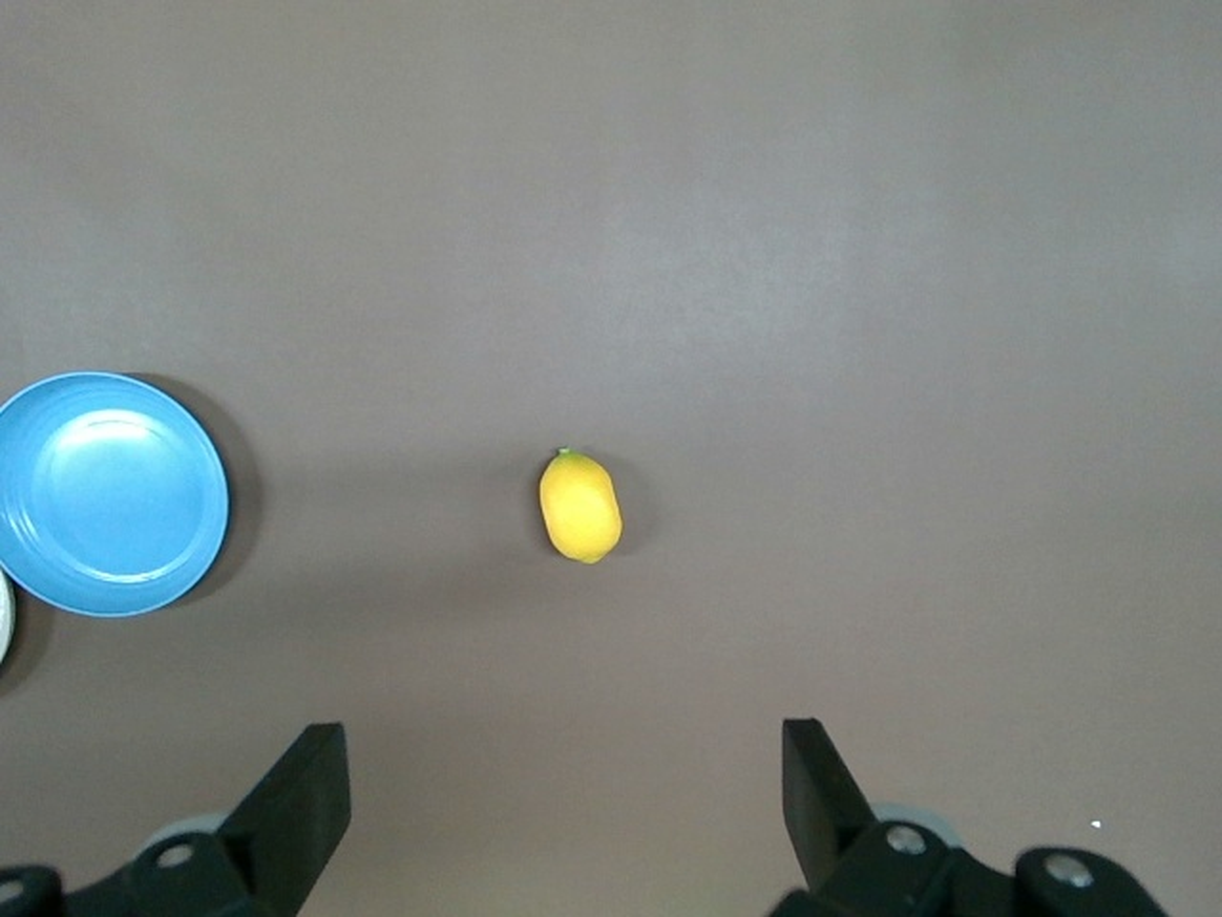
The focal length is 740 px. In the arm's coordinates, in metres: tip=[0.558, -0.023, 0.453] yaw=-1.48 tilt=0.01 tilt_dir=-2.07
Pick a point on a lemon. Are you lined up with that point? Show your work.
Lemon: at (579, 505)
Going straight down, the gripper lands at: (591, 475)
Error right in the image ≈ -0.009 m
Error up in the image ≈ -0.021 m
Image right, in the arm's axes = (cos(yaw), sin(yaw)) = (cos(-1.48), sin(-1.48)) = (0.091, -0.996)
Image up, in the arm's axes = (-sin(yaw), cos(yaw)) = (0.996, 0.091)
Move = error right * image right + error up * image up = -0.009 * (0.091, -0.996) + (-0.021) * (0.996, 0.091) = (-0.022, 0.007) m
Target = tip + move = (0.558, -0.023) + (-0.022, 0.007) = (0.536, -0.016) m
Length of the move = sqrt((-0.022)^2 + 0.007^2) = 0.023 m
Lined up (within 0.02 m)? 0.023 >= 0.02, so no
